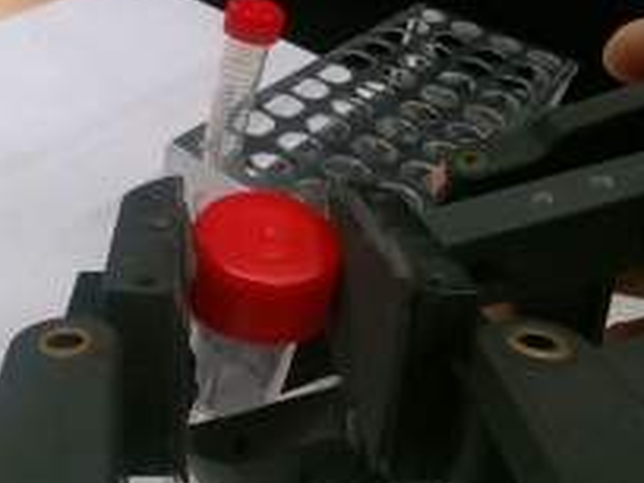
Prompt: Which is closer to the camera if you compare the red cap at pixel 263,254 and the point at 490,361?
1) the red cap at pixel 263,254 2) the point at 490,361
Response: 2)

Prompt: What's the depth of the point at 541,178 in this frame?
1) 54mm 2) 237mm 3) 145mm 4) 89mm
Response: 3)

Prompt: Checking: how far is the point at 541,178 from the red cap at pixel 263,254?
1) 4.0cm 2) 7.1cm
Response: 2)

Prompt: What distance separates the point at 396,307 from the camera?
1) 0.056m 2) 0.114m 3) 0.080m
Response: 3)

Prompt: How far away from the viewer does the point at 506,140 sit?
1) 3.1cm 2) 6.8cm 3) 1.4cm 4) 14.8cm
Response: 4)

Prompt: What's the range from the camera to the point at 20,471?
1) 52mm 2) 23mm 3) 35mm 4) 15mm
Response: 1)

